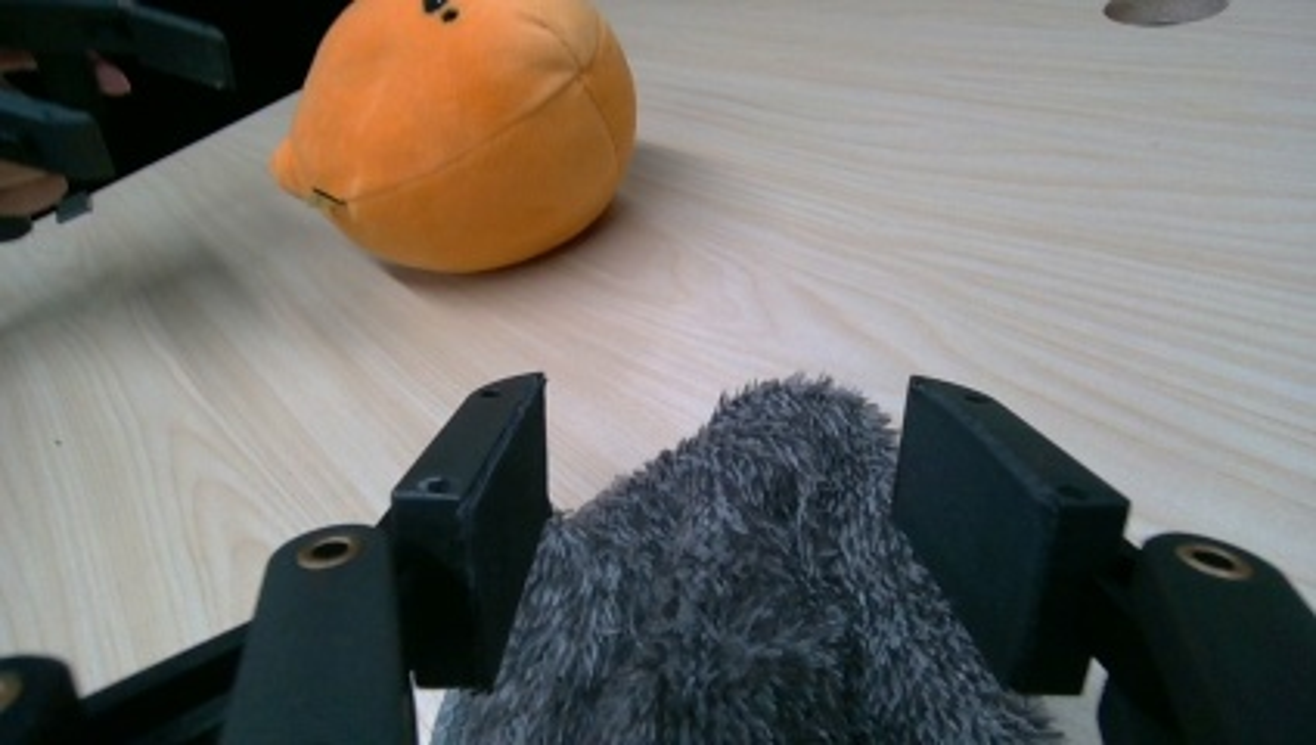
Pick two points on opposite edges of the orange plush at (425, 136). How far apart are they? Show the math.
True span ~ 13.5 cm
Edge pixels: (287, 136), (631, 136)
Span in pixels = 631 - 287 = 344 px
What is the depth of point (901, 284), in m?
0.225
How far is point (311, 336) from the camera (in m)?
0.287
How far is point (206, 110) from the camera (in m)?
0.563
